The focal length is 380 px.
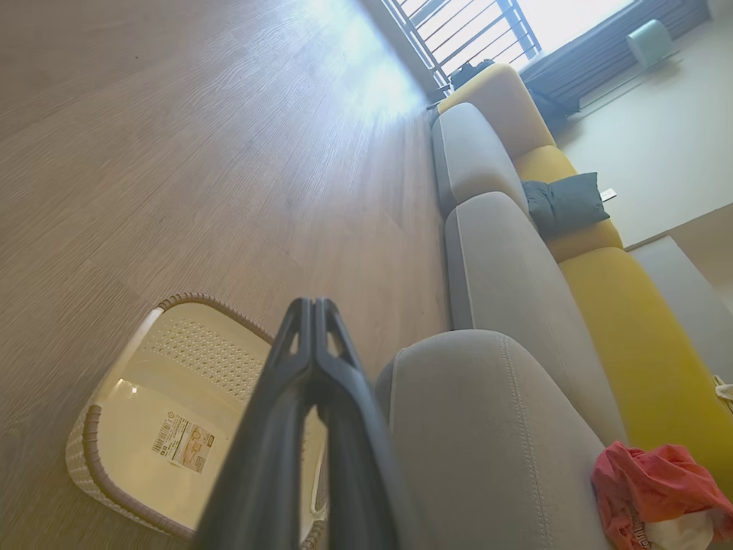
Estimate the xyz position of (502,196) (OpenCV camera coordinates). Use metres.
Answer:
(0.578, -0.338, 1.673)

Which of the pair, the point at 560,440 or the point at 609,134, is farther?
the point at 609,134

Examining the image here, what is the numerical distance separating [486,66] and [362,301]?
2489mm

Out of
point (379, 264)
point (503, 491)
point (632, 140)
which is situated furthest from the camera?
point (632, 140)

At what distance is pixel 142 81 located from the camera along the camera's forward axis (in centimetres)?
69.4

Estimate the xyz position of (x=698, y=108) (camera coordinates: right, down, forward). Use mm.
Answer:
(1954, -985, 2300)

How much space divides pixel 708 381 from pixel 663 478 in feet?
3.374

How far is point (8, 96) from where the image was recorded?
0.469 m

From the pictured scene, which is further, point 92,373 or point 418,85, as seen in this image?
point 418,85

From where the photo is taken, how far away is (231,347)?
0.485 meters

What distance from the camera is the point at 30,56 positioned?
0.518 metres

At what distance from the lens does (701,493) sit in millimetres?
510

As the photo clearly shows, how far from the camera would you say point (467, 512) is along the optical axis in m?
0.509

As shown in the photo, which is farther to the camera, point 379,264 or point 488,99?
point 488,99

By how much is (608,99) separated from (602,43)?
42.5 centimetres

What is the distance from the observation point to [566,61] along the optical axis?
298.8cm

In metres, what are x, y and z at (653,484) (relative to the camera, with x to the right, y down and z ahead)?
(0.373, 0.274, 0.518)

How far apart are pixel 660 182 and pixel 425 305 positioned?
1.730 m

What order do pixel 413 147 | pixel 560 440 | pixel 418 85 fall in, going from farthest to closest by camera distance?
pixel 418 85, pixel 413 147, pixel 560 440

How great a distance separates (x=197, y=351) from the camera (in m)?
0.485

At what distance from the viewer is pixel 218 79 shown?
0.905 metres

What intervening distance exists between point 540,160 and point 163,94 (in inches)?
94.02

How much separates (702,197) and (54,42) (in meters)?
2.580
